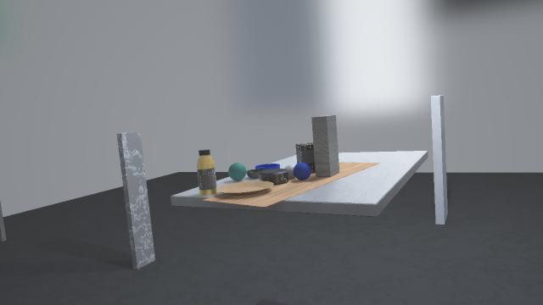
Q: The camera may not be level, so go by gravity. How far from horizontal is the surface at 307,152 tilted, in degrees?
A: 89
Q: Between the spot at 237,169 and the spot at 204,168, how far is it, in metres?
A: 0.186
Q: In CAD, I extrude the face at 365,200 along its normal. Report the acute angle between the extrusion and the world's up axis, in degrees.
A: 2
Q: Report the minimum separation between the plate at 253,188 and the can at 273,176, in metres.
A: 0.011
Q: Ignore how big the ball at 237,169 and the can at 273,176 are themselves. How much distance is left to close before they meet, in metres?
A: 0.076
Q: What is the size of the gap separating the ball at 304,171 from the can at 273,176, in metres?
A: 0.015
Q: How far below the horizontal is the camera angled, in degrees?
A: 6
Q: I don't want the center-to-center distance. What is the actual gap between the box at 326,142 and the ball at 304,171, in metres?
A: 0.030
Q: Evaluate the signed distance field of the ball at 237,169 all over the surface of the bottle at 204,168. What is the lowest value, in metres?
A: 0.132
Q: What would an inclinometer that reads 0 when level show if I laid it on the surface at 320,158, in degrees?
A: 90
